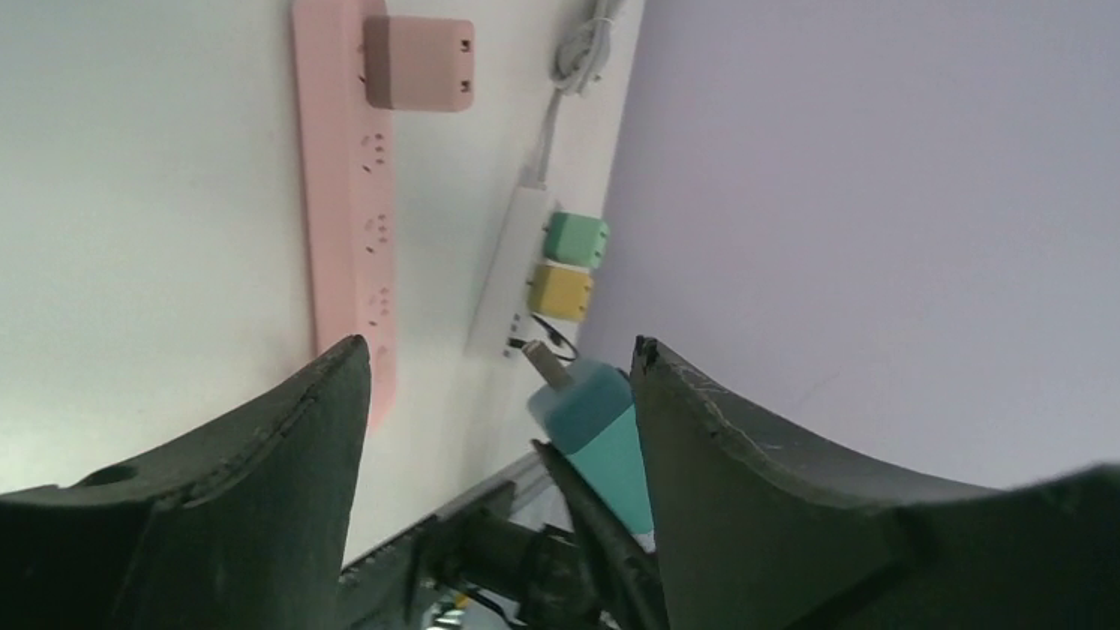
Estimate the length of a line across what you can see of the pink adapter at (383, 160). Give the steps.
Actual span ≈ 22.4 cm
Edges: (383, 2), (383, 414)
Apparent span = 414 − 2 = 412 px
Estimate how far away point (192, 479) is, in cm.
7.1
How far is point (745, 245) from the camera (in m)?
0.808
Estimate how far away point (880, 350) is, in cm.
75.0
